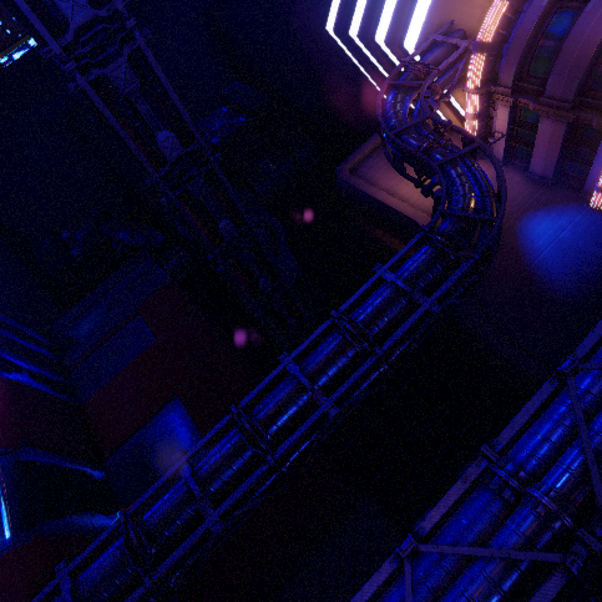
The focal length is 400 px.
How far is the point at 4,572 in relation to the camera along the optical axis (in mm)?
16415

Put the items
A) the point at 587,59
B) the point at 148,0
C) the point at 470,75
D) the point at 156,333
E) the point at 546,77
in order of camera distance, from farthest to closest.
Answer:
the point at 148,0 > the point at 156,333 > the point at 470,75 > the point at 546,77 > the point at 587,59

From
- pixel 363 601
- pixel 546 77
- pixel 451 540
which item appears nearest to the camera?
pixel 363 601

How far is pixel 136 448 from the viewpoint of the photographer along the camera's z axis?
26.3 meters

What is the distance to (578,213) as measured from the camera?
22214mm

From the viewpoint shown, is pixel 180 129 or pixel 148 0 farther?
pixel 148 0

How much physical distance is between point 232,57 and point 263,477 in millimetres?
62677

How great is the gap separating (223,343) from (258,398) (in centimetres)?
494

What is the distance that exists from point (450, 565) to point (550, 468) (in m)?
2.95

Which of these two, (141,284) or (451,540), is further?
(141,284)

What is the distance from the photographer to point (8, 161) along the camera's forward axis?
49105 mm

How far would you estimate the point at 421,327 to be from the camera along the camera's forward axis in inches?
578

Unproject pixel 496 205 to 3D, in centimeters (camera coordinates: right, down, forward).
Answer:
(805, -407, 1675)

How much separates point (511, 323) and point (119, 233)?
3338 centimetres

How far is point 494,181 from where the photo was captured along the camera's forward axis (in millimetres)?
24781

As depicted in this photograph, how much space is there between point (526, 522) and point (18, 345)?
3144cm

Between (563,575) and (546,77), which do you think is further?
(546,77)

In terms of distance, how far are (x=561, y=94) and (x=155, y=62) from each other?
18.6m

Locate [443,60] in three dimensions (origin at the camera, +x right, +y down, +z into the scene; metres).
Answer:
(7.85, -13.49, 21.63)

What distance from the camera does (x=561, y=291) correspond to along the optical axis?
67.4ft

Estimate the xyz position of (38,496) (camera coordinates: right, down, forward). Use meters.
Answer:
(-12.91, 9.44, 19.63)

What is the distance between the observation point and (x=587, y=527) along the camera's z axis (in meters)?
8.00

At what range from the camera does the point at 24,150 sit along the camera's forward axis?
163 ft
